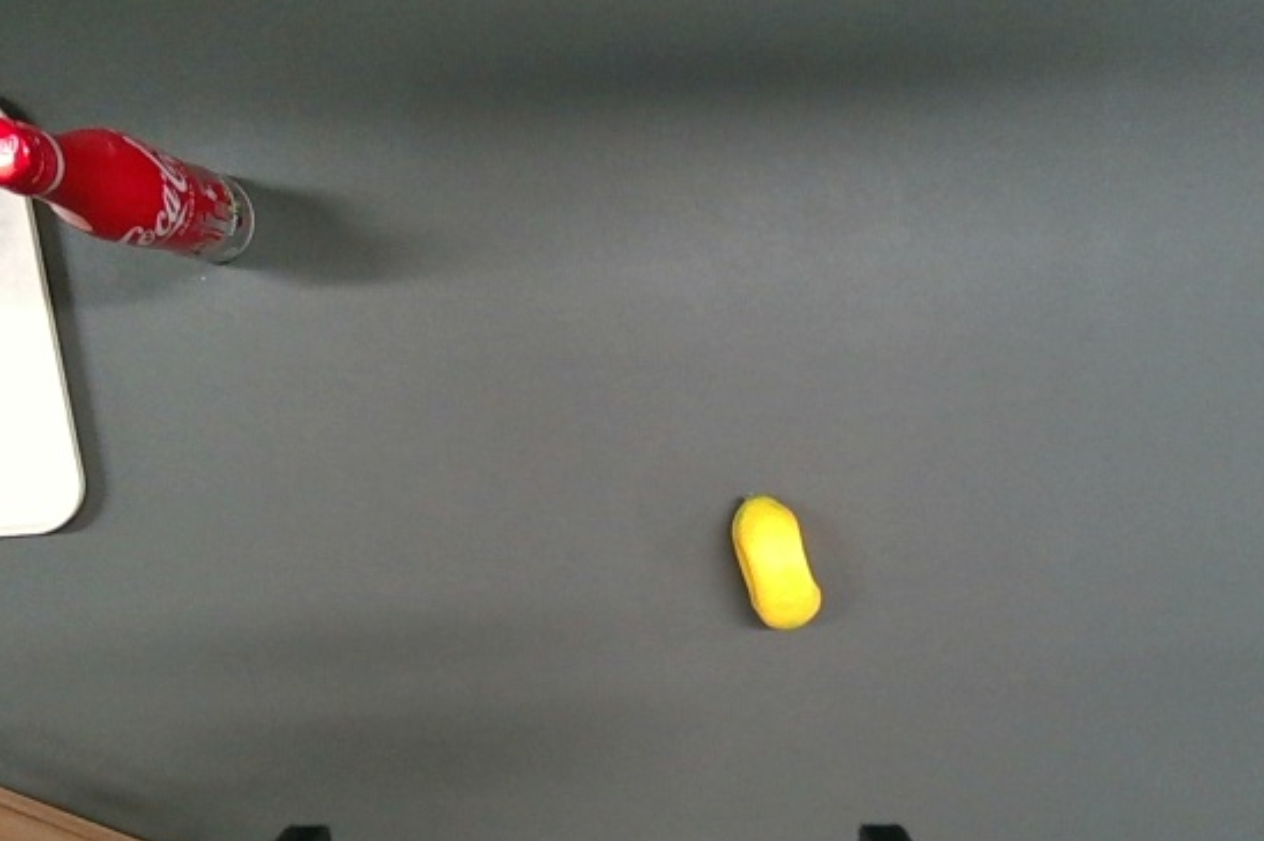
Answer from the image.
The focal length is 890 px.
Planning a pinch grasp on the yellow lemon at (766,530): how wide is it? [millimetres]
40 millimetres.
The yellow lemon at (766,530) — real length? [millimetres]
82 millimetres.
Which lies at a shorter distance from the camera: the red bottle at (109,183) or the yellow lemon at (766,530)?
The red bottle.
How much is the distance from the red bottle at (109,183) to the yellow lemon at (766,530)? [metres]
0.377 metres.
